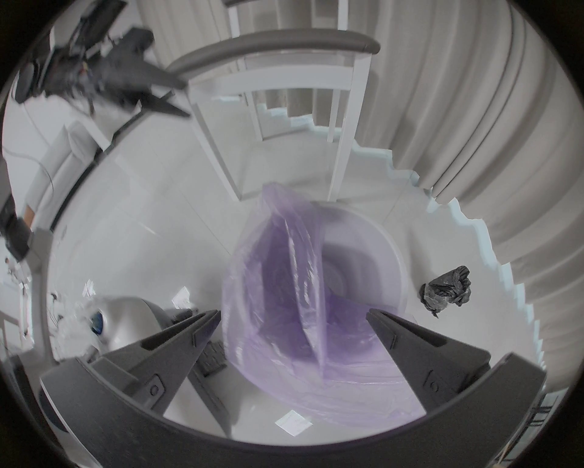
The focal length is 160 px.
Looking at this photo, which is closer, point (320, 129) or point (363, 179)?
point (363, 179)

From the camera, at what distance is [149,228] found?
1.743ft

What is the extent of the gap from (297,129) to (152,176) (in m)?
0.854

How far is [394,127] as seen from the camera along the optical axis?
1.631 ft

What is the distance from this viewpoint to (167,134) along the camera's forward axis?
2.960 ft

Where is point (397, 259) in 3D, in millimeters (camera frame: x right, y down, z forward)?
(145, 34, 190)

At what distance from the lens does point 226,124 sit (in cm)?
81.8

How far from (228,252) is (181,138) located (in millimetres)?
957

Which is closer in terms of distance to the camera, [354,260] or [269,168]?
[354,260]

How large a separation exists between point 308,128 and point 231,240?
68.3 centimetres

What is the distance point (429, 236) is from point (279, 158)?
0.657 meters

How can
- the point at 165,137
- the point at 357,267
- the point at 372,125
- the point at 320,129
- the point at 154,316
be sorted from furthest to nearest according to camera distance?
the point at 165,137 > the point at 320,129 > the point at 372,125 > the point at 357,267 > the point at 154,316

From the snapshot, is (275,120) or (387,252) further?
(275,120)

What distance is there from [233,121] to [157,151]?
57.3 cm

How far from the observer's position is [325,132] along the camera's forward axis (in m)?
0.702

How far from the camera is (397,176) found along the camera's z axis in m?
0.561

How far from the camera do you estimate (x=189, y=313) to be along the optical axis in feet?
1.061

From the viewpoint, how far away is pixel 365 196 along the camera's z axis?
52.6cm

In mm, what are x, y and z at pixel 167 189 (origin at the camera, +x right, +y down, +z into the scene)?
(-598, -215, 618)

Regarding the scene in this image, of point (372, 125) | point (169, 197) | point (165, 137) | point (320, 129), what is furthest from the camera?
point (165, 137)

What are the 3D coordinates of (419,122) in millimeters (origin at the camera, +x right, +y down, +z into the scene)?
(416, -365, 353)

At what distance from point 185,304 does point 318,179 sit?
61.6 cm

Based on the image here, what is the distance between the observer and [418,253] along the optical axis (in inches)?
16.70
